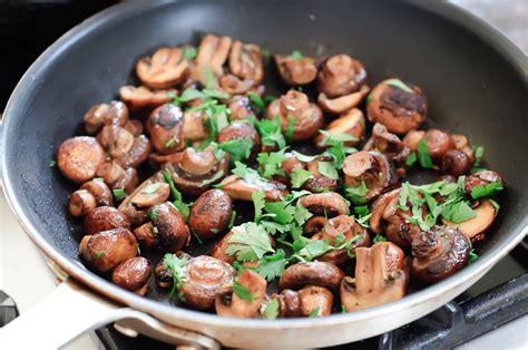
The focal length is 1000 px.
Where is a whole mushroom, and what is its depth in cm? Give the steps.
Position in the image: (397, 106)
Opposite edges: (367, 99), (426, 112)
Span in the image = sqrt((426 - 367)^2 + (112 - 99)^2) = 60 px
Real span ≈ 3.3 cm
Depth = focal length * real span / span in the image = 1000 * 3.3 / 60 = 55.0 cm
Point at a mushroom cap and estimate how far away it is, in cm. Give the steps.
Position in the image: (311, 275)
Opposite edges: (279, 280), (343, 273)
Span in the image = sqrt((343 - 279)^2 + (280 - 273)^2) = 64 px
Real span ≈ 3.0 cm
Depth = focal length * real span / span in the image = 1000 * 3.0 / 64 = 46.9 cm
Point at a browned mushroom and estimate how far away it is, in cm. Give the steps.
Position in the image: (375, 278)
Opposite edges: (346, 310), (400, 249)
Span in the image = sqrt((400 - 346)^2 + (310 - 249)^2) = 81 px
Real span ≈ 3.7 cm
Depth = focal length * real span / span in the image = 1000 * 3.7 / 81 = 45.7 cm
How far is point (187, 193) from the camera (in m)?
0.522
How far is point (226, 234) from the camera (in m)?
0.496
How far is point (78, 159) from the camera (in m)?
0.523
